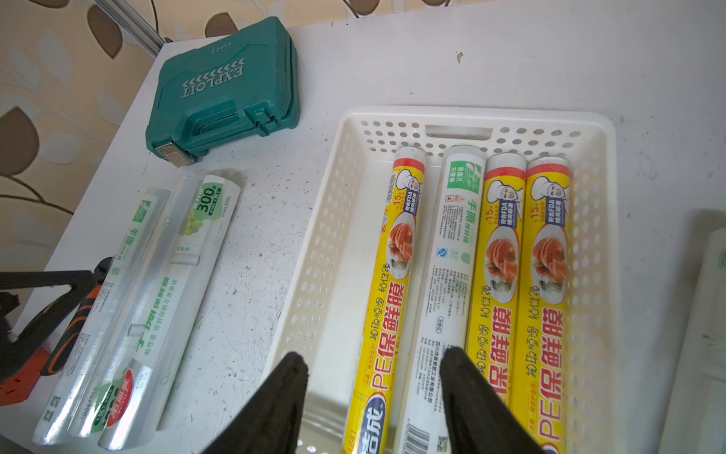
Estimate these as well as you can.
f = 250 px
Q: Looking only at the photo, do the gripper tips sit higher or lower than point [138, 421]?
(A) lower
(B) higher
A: B
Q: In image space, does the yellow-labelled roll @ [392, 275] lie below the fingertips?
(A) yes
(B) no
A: B
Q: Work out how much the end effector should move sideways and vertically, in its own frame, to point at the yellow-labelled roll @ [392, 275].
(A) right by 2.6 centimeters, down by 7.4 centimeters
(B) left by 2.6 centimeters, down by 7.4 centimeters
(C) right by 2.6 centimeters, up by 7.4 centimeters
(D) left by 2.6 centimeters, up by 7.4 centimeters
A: A
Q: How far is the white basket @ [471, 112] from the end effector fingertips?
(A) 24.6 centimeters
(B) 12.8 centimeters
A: A
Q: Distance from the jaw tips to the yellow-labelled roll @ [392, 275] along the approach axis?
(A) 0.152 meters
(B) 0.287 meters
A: A
